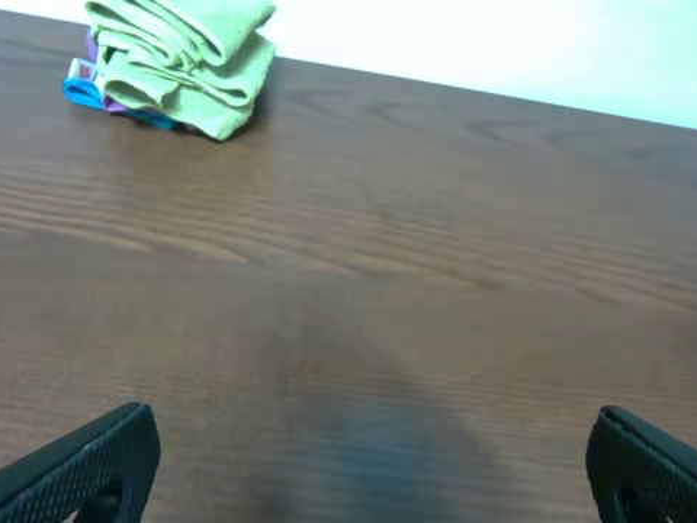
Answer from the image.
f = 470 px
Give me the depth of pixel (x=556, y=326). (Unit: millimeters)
I'd estimate 319mm.
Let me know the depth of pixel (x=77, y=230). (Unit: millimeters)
Pixel (x=77, y=230) sits about 318mm away.
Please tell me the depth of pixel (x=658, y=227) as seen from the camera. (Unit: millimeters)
Around 428mm.
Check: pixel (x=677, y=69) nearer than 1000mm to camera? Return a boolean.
True
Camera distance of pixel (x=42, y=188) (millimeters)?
342mm from the camera.
